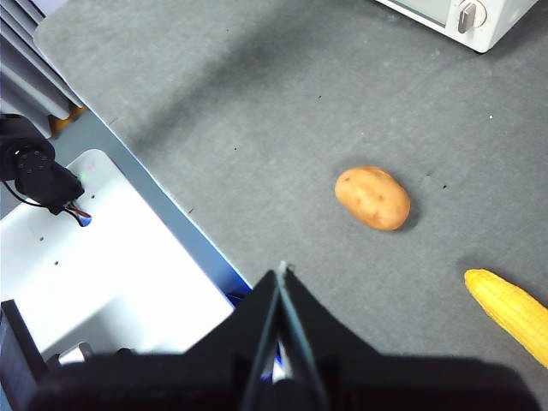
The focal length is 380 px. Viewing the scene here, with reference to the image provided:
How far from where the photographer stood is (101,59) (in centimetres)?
67.3

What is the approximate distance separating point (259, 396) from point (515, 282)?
0.413 m

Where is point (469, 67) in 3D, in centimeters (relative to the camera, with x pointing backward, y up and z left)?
(-52.6, 18.6, -25.6)

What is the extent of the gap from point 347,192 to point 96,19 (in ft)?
1.953

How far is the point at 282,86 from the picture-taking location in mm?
578

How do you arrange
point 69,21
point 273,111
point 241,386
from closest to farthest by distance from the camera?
point 241,386 < point 273,111 < point 69,21

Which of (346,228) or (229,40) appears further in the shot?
(229,40)

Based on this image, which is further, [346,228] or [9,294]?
[9,294]

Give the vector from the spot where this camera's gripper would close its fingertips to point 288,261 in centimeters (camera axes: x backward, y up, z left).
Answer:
(-33.9, -4.5, -0.9)

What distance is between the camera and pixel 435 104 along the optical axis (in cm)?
51.5

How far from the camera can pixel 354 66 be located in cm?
56.6

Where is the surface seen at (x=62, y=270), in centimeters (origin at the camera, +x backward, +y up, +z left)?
(-52.6, -8.9, 29.6)

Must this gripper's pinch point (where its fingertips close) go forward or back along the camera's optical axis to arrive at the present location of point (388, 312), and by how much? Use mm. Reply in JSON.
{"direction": "forward", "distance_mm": 294}

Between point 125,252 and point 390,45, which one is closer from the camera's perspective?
point 125,252

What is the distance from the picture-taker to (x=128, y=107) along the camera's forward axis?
0.620 metres

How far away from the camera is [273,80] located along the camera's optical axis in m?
0.585

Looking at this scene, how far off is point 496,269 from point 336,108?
286 millimetres

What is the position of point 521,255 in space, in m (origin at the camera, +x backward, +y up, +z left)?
(-0.423, -0.056, -0.263)

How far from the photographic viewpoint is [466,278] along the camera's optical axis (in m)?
0.416

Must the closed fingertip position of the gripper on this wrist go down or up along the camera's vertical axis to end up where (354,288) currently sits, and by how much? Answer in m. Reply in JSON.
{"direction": "down", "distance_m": 0.072}

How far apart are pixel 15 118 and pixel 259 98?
31.5 centimetres

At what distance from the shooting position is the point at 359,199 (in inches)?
17.11

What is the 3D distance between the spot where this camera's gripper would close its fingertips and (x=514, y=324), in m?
0.330

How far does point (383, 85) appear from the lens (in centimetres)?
54.4

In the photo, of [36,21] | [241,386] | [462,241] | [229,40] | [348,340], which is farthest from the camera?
[36,21]

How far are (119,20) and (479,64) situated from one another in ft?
1.991

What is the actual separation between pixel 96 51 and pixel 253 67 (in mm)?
299
